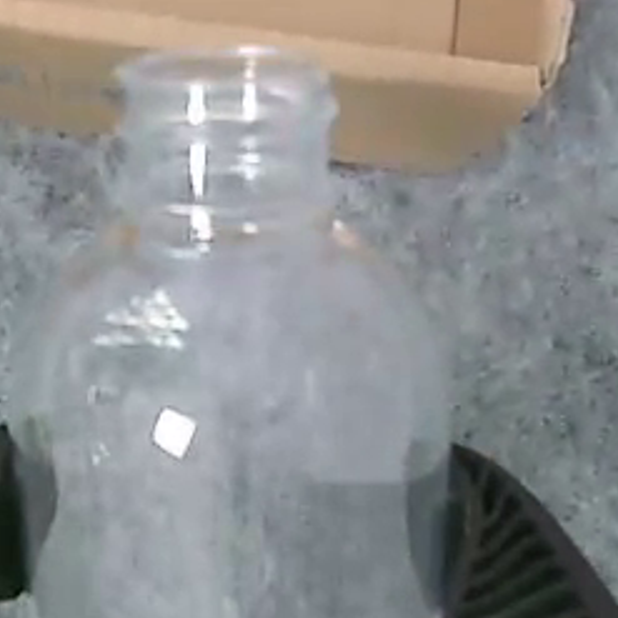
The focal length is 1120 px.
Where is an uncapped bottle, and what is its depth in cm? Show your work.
Location: (226, 411)
Endpoints: (23, 471), (446, 471)
Apparent span = 446 - 23 = 423 px
Actual span ~ 4.6 cm
Depth = focal length * actual span / apparent span = 1120 * 4.6 / 423 = 12.2 cm
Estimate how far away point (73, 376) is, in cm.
11.8
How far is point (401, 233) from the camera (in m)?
0.22
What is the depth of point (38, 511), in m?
0.12
